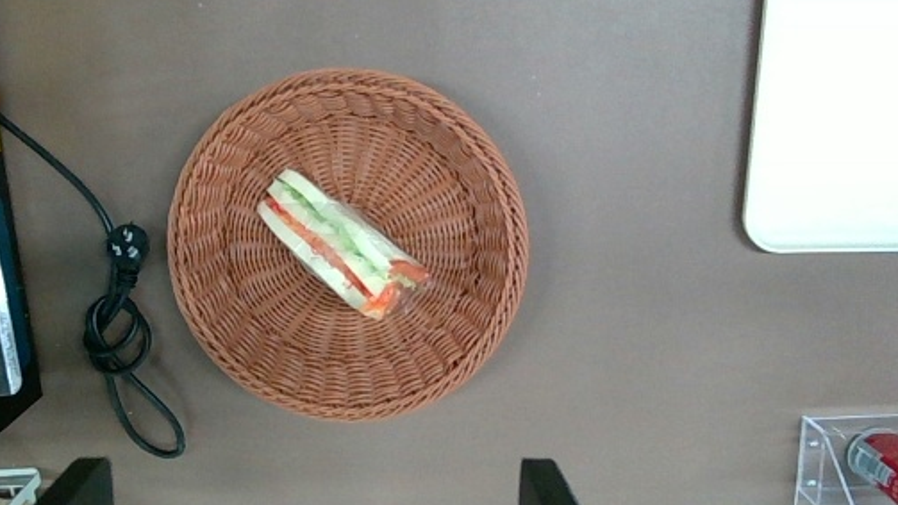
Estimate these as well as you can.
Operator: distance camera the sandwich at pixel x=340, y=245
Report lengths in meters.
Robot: 0.516 m
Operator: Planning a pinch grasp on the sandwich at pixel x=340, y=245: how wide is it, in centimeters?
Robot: 5.4 cm
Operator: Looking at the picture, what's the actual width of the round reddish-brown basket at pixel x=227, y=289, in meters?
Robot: 0.290 m
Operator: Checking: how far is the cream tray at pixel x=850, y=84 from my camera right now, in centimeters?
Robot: 56.9 cm
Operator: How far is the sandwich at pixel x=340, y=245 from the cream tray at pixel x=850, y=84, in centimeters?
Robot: 44.3 cm
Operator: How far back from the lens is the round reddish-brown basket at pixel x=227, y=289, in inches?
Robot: 24.0 in
